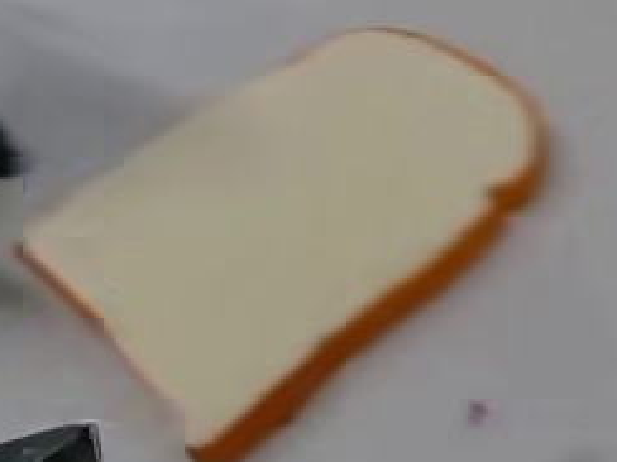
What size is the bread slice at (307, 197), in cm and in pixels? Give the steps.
True span ≈ 13.2 cm
Endpoints: (125, 351), (471, 59)
Span in the image = √((471 - 125)² + (351 - 59)²) = 453 px
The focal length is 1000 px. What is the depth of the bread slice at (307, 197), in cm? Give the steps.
Depth = focal length × true span / span in the image = 1000 × 13.2 / 453 = 29.1 cm
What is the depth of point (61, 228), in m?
0.30
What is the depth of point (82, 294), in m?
0.28
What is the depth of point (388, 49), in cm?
30.6
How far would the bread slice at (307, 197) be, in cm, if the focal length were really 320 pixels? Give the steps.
Depth = focal length × true span / span in the image = 320 × 13.2 / 453 = 9.3 cm
